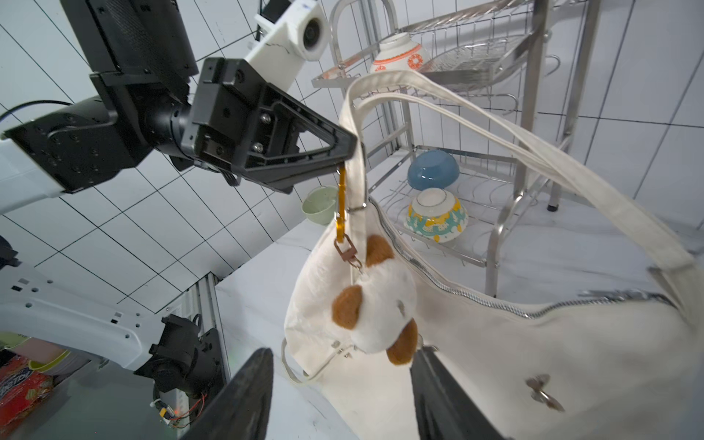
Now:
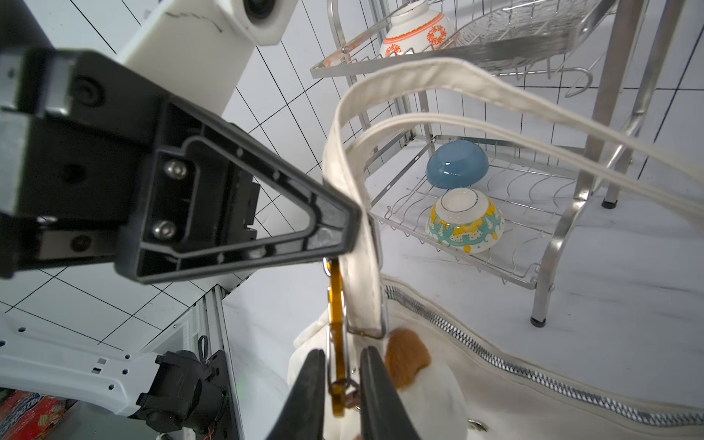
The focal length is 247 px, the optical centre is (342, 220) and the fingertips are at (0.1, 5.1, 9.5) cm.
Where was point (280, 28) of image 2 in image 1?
[320, 51]
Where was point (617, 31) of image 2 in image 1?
[529, 70]
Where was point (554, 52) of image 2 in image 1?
[487, 82]
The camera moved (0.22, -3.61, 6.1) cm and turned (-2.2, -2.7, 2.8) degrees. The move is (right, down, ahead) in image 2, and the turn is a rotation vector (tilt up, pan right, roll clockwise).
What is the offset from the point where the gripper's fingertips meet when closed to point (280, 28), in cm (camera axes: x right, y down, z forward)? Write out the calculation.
In image 1: (320, 51)
Lens distortion: small, but non-square pixels can throw off triangulation
Estimated depth ≈ 10.0 cm
Right of the camera ≈ -2.5 cm
Down from the camera ≈ -7.2 cm
From the fingertips = (right, down, depth) - fingertips = (-2.5, -7.2, 10.0) - (0.1, 5.1, 9.5) = (-2.6, -12.3, 0.5) cm
Would the fingertips close on that exact spot? no
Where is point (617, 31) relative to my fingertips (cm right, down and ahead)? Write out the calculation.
In image 1: (529, 70)
Lens distortion: small
Without the rotation = (529, 70) rotated by (2.2, 2.7, -2.8) degrees = (545, 41)
Parallax in x = 545 - 617 = -72 px
Pixels from centre = 545 - 342 = 203 px
Depth = (focal length · move right - pixels from centre · move ahead) / parallax = (247 · 0.22 - 203 · 6.1) / (-72) = (54.34 - 1238.3) / (-72) = -1183.96 / (-72) = 16.4 cm
Right of the camera ≈ 18.4 cm
Down from the camera ≈ -11.7 cm
From the fingertips = (right, down, depth) - fingertips = (18.4, -11.7, 16.4) - (0.1, 5.1, 9.5) = (18.3, -16.8, 6.9) cm
Would the fingertips close on that exact spot? no
